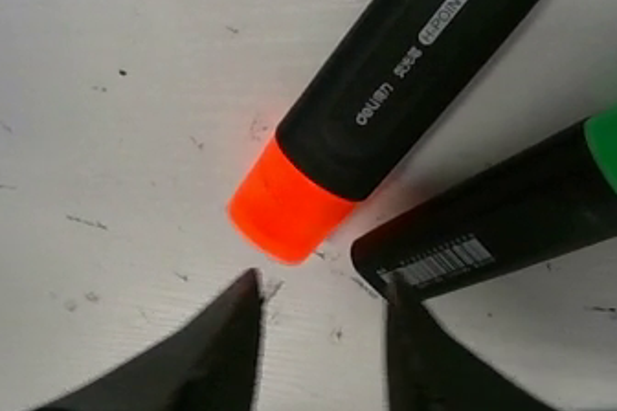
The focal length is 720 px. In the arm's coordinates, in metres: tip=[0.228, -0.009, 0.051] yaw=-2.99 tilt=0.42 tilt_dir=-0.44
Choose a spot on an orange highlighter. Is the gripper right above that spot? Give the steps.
Orange highlighter: at (399, 66)
Going straight down, the gripper lands at: (370, 203)
Offset right in the picture ≈ 0.006 m
Offset up in the picture ≈ 0.038 m
Picture right, in the arm's axes = (cos(yaw), sin(yaw)) = (cos(-2.99), sin(-2.99)) = (-0.989, -0.151)
Picture up, in the arm's axes = (-sin(yaw), cos(yaw)) = (0.151, -0.989)
Move = offset right × picture right + offset up × picture up = 0.006 × (-0.989, -0.151) + 0.038 × (0.151, -0.989) = (0.000, -0.038) m
New position = tip + move = (0.228, -0.009) + (0.000, -0.038) = (0.228, -0.047) m
Distance to move = √(0.000² + (-0.038)²) = 0.038 m
Lined up (within 0.02 m)? 0.038 ≥ 0.02, so no
